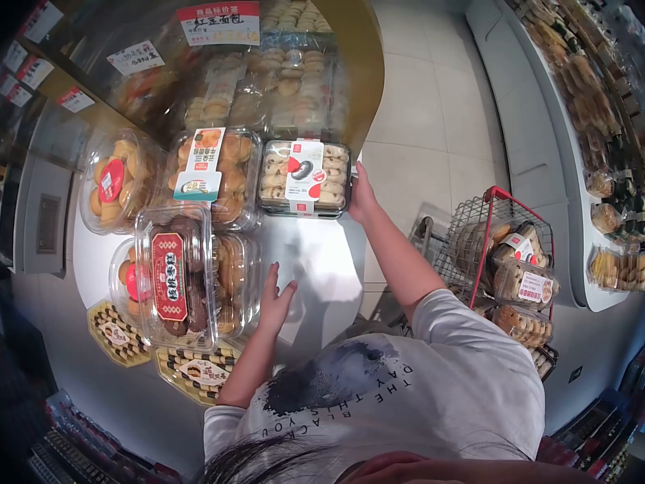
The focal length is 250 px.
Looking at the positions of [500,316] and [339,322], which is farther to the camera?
[339,322]

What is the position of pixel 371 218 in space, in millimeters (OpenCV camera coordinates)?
(95, -45, 472)

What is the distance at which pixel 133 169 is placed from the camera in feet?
1.217

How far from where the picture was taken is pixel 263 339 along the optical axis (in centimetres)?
39.7

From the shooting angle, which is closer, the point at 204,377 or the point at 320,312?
the point at 204,377

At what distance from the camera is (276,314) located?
16.56 inches

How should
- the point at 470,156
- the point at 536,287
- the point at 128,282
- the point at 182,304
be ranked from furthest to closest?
the point at 470,156 → the point at 128,282 → the point at 536,287 → the point at 182,304

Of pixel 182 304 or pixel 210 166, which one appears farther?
pixel 210 166

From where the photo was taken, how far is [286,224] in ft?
2.203

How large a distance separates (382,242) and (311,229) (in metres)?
0.257

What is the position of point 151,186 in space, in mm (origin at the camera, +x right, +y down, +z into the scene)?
(-384, -120, 446)

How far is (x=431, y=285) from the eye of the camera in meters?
0.375

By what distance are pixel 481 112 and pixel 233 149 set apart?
5.990 feet

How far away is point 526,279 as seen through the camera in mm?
417

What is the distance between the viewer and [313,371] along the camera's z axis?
0.311m

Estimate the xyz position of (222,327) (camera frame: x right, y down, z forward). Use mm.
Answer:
(-190, 161, 423)

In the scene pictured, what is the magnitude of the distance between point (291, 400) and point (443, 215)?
135.1 cm

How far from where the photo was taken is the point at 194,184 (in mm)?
428

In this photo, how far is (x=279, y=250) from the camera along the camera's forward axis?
659 mm

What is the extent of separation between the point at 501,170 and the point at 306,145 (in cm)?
156.3

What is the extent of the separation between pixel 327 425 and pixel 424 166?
1436 millimetres

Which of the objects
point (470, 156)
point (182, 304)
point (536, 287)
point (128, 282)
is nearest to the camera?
point (182, 304)

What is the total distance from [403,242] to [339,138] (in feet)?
1.006
